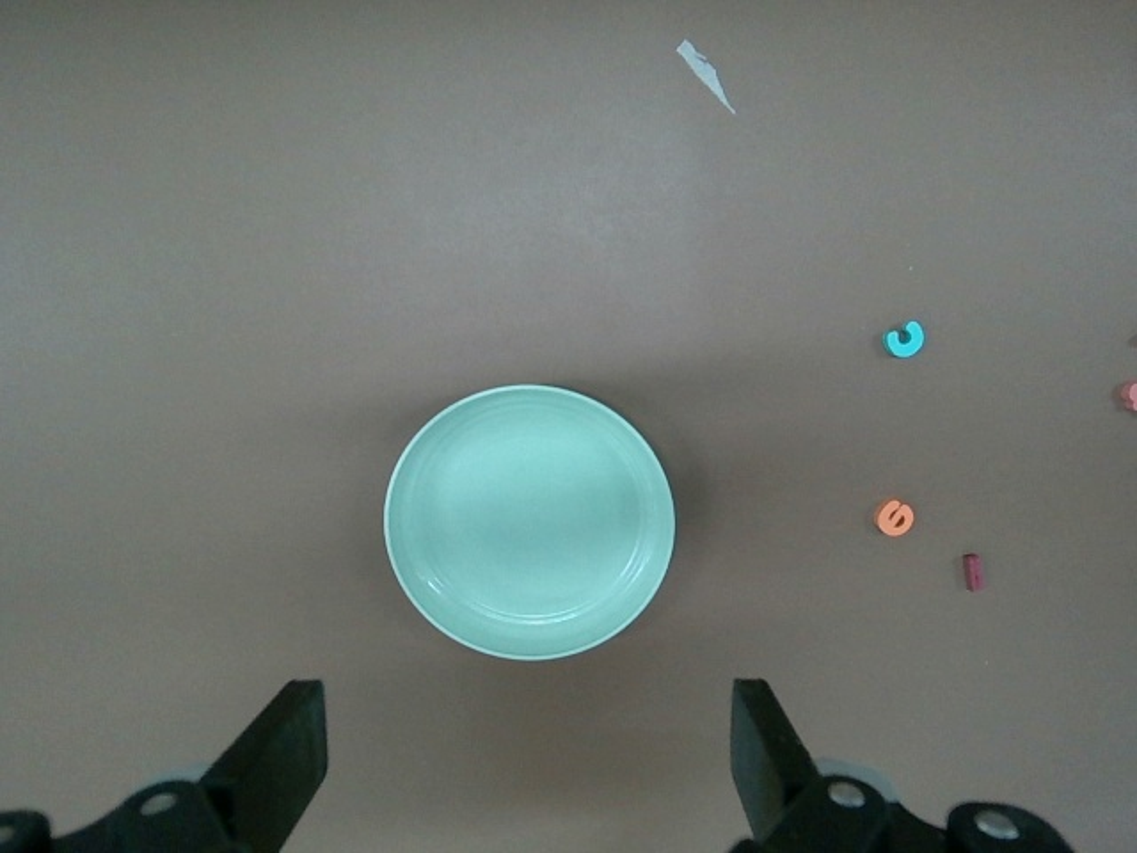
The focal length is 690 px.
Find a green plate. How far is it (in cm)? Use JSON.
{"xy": [530, 514], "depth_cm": 48.9}
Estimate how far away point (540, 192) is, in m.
0.45
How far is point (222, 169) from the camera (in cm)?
44.4
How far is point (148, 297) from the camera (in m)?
0.46
